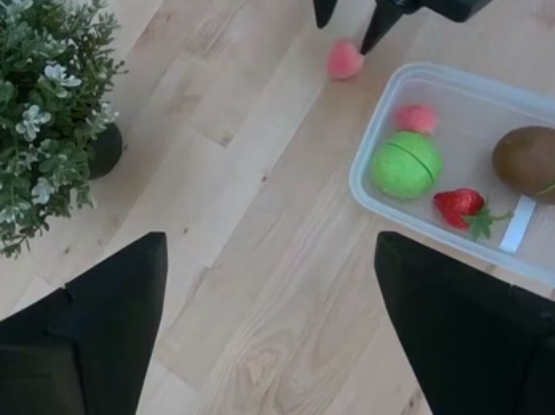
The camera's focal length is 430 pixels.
Query: Would a small pan to the right move the green ball closer to the edge of the picture?
Result: No.
Query: Which direction, left or right as seen in the image, should the pink fruit at pixel <345, 61> be nudged to get it closer to the small strawberry at pixel <461, 204>?
Result: Right.
Query: In the camera image, which way does the gripper travel when it goes straight from the small strawberry at pixel <461, 204> over to the pink fruit at pixel <345, 61>: right or left?
Result: Left.
Query: Scanning the image from right to left, would you reach the green ball after or before the gripper?
Result: Before.
Query: If objects were handed over in order from the top of the image to the bottom, which of the green ball or the pink fruit at pixel <345, 61> would be handed over first?
Result: The pink fruit.
